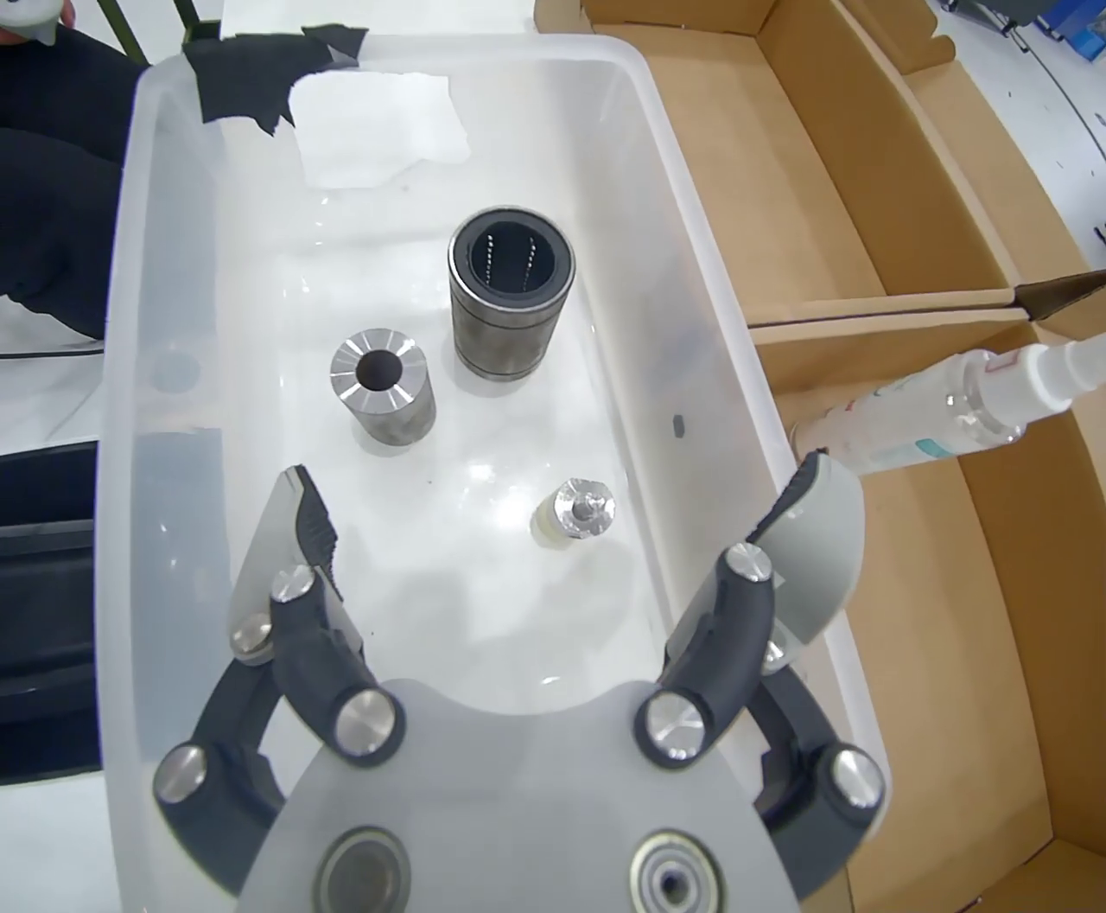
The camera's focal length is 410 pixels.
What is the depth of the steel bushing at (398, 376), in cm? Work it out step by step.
Real span ~ 3.6 cm
Opposite edges: (353, 414), (424, 355)
Span in the image = sqrt((424 - 353)**2 + (414 - 355)**2) = 92 px
Depth = focal length * real span / span in the image = 410 * 3.6 / 92 = 16.0 cm
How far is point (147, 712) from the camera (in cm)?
9.5
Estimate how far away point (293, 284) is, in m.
0.224
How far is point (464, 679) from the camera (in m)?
0.187
